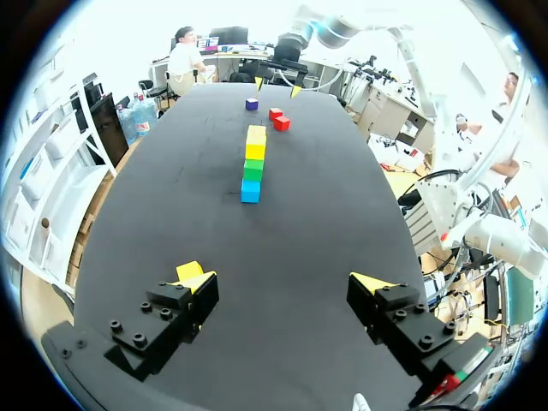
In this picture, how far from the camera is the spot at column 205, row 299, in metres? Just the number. 0.085
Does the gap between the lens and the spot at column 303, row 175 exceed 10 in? Yes.
